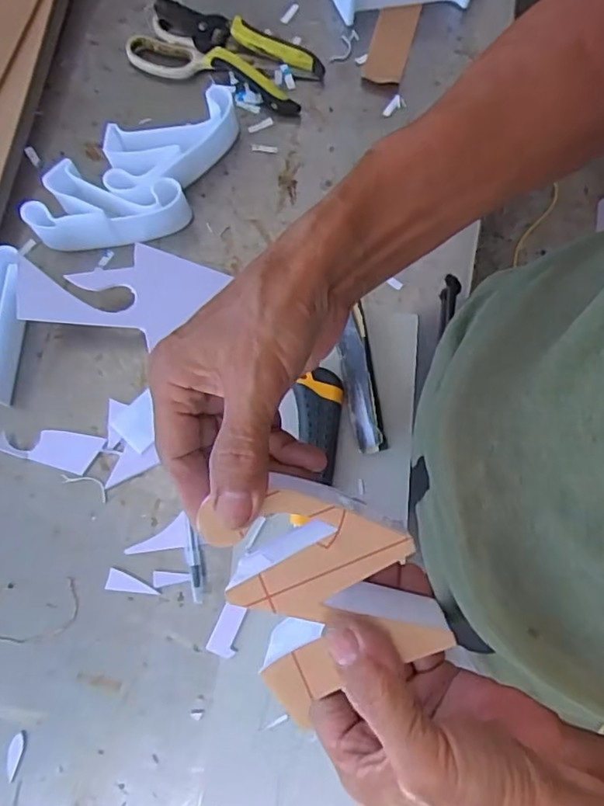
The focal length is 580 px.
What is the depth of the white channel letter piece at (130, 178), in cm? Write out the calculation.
Endpoints: (20, 217), (237, 137)
Real span: about 21.2 cm
Span in the image = sqrt((237 - 20)^2 + (217 - 137)^2) = 231 px
Distance from the camera = focal length * real span / span in the image = 580 * 21.2 / 231 = 53.2 cm
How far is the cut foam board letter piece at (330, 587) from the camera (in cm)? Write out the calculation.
Endpoints: (302, 479), (404, 660)
Real span: about 9.1 cm
Span in the image = sqrt((404 - 302)^2 + (660 - 479)^2) = 208 px
Distance from the camera = focal length * real span / span in the image = 580 * 9.1 / 208 = 25.4 cm
